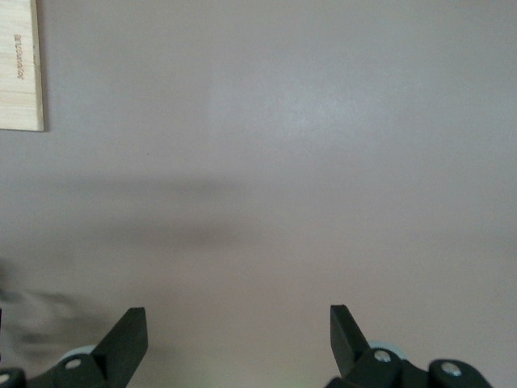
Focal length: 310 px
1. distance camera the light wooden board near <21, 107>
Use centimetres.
53.6cm
